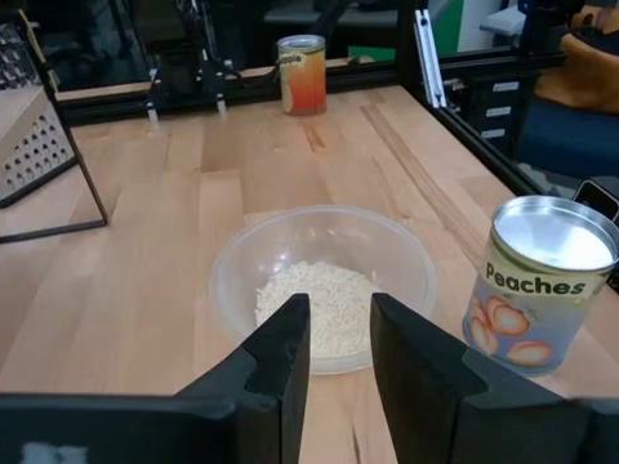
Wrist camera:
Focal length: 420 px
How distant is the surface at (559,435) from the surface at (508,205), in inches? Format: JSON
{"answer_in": 9.5}
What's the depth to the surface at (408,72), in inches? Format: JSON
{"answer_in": 26.9}
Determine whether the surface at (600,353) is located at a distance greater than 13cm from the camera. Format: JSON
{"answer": true}
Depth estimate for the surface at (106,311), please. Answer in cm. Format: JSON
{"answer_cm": 33.5}
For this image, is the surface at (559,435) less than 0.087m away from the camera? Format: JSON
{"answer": true}
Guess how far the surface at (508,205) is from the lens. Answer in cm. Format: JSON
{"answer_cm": 25.7}
